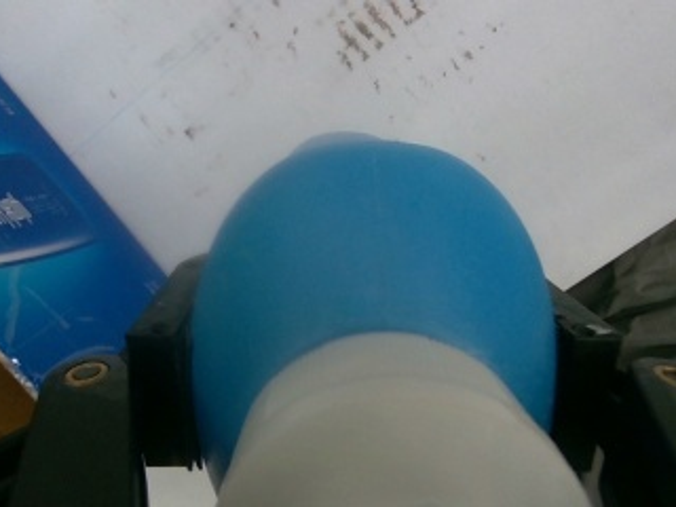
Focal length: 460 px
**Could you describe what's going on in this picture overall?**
A black gripper is holding a smooth, rounded object that is blue with a whitish part nearest the camera. Behind it is a pale surface with dark smudges and marks. A glossy blue printed item sits at the left, and some dark, wrinkled material is at the right.

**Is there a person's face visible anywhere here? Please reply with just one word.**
No

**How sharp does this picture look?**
It looks rather soft and slightly blurry, with little fine detail.

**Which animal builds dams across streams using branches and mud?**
Beavers build dams across streams using branches and mud.

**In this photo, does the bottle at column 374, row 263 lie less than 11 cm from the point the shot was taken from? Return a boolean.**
True

